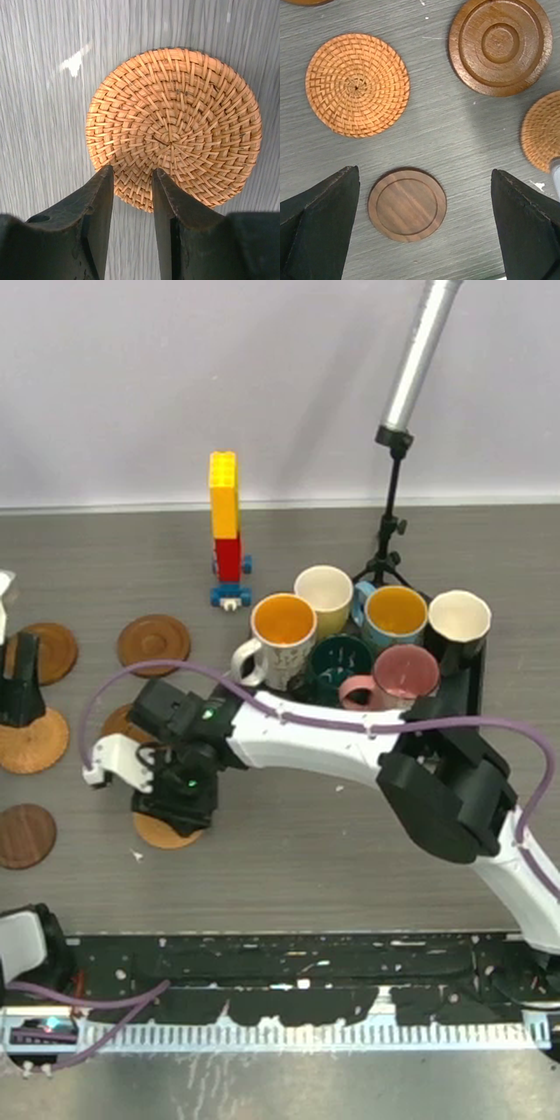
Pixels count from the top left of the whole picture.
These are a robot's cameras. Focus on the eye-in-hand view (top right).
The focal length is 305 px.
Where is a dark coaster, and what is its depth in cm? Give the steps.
Pixel: (406, 204)
Endpoints: (367, 204), (446, 204)
Span in the image = 446 - 367 = 79 px
Real span ≈ 9.0 cm
Depth = focal length * real span / span in the image = 305 * 9.0 / 79 = 34.7 cm
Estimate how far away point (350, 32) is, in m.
0.311
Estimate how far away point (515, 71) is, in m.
0.322
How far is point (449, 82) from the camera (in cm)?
32.8
